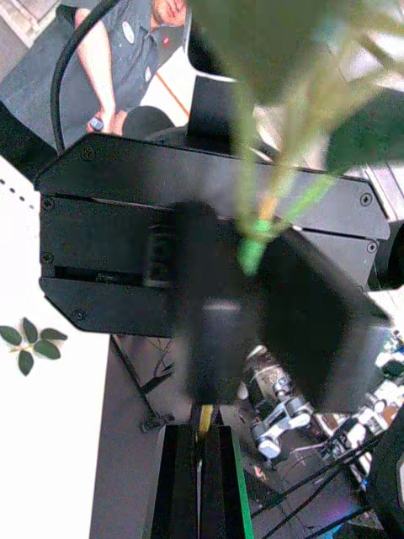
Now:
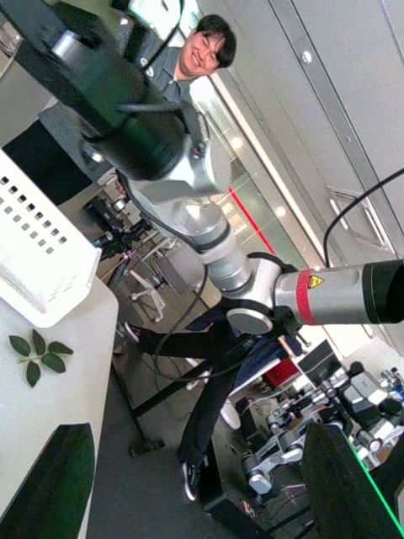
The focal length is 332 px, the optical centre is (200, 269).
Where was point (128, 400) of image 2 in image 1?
[135, 378]
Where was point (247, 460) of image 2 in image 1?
[256, 427]
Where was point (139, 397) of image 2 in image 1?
[146, 374]
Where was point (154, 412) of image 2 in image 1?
[162, 388]
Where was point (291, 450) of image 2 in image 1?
[298, 416]
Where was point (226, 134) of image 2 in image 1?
hidden
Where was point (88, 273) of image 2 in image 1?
hidden
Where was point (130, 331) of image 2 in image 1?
hidden
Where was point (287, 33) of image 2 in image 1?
out of view
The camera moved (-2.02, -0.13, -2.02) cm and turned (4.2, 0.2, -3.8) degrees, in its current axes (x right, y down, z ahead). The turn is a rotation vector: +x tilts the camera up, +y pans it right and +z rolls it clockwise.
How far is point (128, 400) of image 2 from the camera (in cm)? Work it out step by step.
Same point in image 1: (135, 378)
Lens distortion: small
With the camera's turn undone = (135, 378) rotated by (-4.2, -0.2, 3.8) degrees = (124, 401)
Parallax in x = 124 - 128 = -4 px, too small to triangulate
Depth ≈ 216.1 cm
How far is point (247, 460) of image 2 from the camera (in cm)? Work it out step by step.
Same point in image 1: (256, 427)
Lens distortion: small
With the camera's turn undone = (256, 427) rotated by (-4.2, -0.2, 3.8) degrees = (245, 461)
Parallax in x = 245 - 247 = -2 px, too small to triangulate
Depth ≈ 245.7 cm
